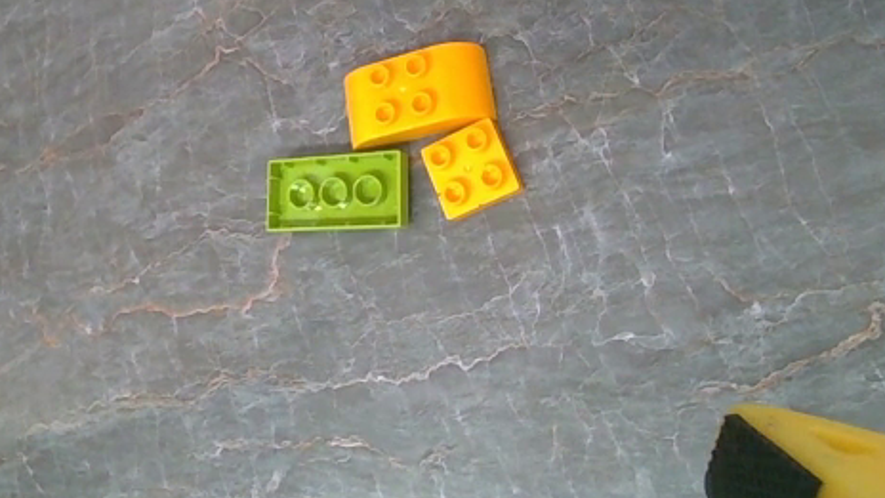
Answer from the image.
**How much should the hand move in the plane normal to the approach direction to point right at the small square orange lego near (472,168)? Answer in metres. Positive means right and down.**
[0.05, 0.06]

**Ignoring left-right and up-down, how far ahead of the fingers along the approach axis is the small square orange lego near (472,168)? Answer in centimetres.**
19

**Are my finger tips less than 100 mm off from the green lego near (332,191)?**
No.

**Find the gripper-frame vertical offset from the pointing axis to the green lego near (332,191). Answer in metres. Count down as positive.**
0.08

